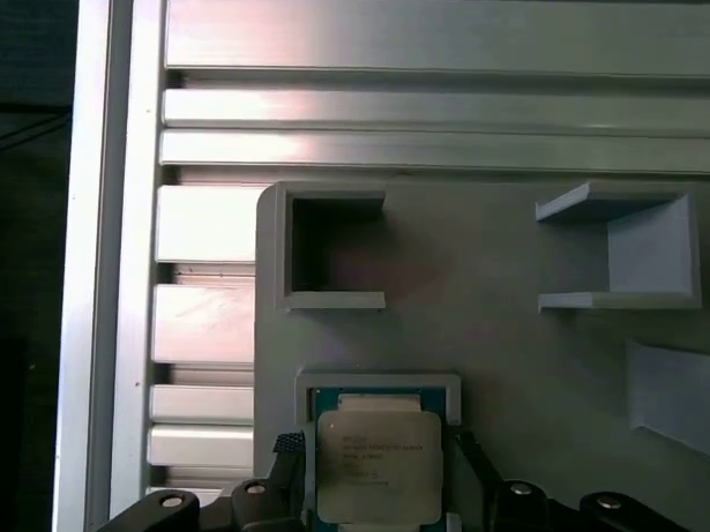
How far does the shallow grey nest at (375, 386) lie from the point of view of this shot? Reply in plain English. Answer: I'd estimate 0.160m.
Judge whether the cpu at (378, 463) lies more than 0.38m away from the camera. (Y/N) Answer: N
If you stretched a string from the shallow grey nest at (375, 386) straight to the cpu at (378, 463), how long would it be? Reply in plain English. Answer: About 0.026m.
